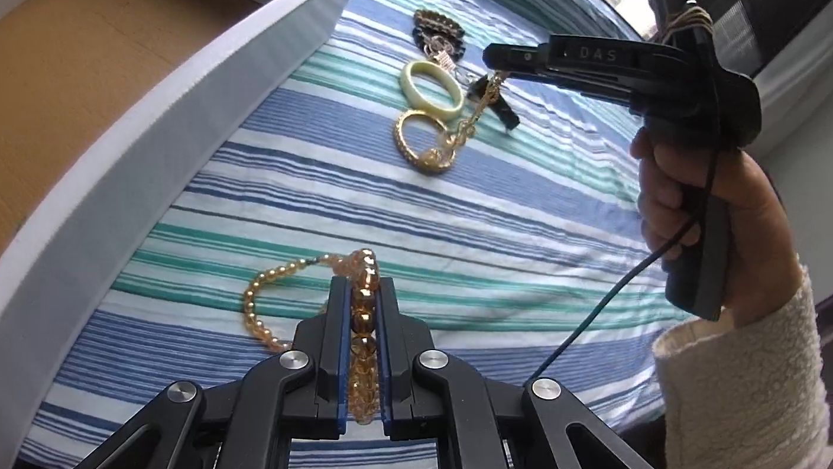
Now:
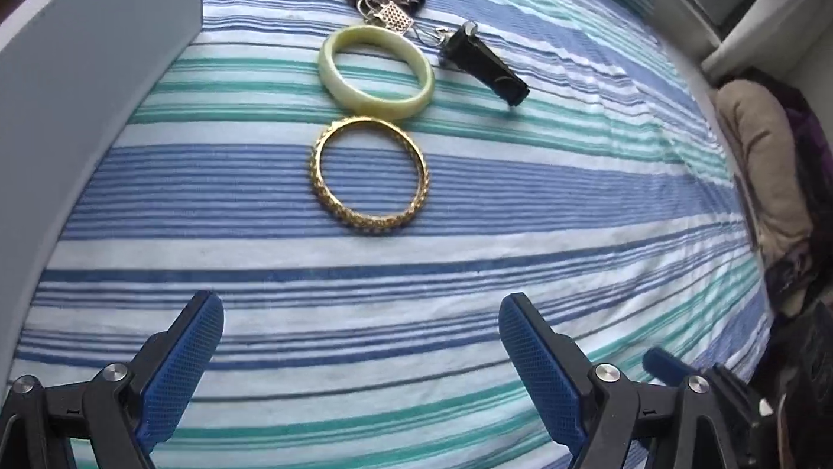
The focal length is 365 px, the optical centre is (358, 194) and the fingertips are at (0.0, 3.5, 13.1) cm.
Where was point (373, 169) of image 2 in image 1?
[426, 141]
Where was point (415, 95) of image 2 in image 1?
[452, 109]
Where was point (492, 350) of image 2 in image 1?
[483, 255]
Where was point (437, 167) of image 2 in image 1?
[460, 150]
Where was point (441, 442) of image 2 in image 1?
[452, 297]
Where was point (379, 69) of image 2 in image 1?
[432, 89]
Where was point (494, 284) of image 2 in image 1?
[486, 220]
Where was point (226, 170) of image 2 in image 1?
[348, 119]
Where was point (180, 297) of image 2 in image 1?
[319, 175]
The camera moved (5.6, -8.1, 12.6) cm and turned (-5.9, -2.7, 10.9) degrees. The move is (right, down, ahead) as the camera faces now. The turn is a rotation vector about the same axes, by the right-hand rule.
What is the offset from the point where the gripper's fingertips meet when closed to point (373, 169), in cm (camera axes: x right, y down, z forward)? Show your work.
Match in image 1: (426, 141)
Lens distortion: small
Without the rotation = (426, 141) rotated by (5.9, 2.7, -10.9) degrees = (430, 87)
Shift in y = 87 - 169 = -82 px
Pixels from centre = 87 - 194 = -107 px
Depth = (focal length * move down - pixels from centre * move ahead) / shift = (365 * (-8.1) - (-107) * 12.6) / (-82) = (-2956.5 - (-1348.2)) / (-82) = -1608.3 / (-82) = 19.6 cm
Right of the camera = (x - centre x) * depth / focal length = (373 - 358) * 19.6 / 365 = 0.8 cm
Down from the camera = (y - centre y) * depth / focal length = (169 - 194) * 19.6 / 365 = -1.3 cm
From the fingertips = (right, down, depth) - fingertips = (0.8, -1.3, 19.6) - (0.0, 3.5, 13.1) = (0.8, -4.8, 6.5) cm
Between the fingers? no
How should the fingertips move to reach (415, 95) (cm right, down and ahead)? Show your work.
Match in image 1: (452, 109)
Lens distortion: too large to triangulate
Depth ~ 21.0 cm
Right of the camera ~ 3.4 cm
Down from the camera ~ -5.9 cm
From the fingertips = (right, down, depth) - fingertips = (3.4, -5.9, 21.0) - (0.0, 3.5, 13.1) = (3.4, -9.4, 7.9) cm
Between the fingers? no
